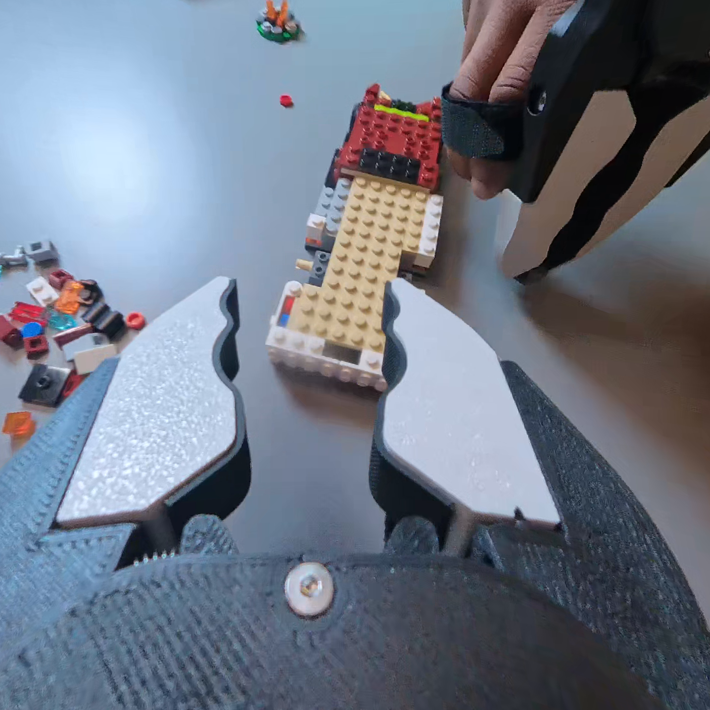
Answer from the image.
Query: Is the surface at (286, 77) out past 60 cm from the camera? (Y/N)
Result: N
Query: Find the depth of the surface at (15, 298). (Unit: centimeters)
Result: Roughly 17.5 cm.
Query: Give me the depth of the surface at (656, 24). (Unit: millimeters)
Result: It's roughly 111 mm from the lens.
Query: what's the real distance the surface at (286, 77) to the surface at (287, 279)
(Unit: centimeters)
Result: The distance is about 16.6 cm.
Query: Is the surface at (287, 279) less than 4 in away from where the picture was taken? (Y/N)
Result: N
